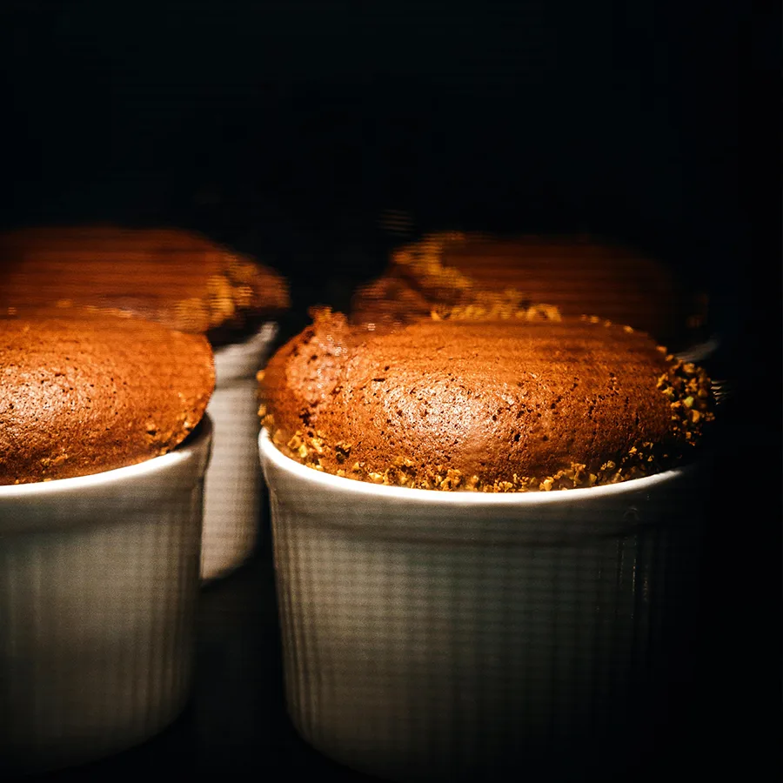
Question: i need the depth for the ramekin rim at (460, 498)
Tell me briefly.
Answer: Its depth is about 22.5 cm.

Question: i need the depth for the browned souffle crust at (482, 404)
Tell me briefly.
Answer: Its depth is about 22.9 cm.

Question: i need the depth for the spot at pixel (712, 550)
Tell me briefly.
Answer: Its depth is about 24.0 cm.

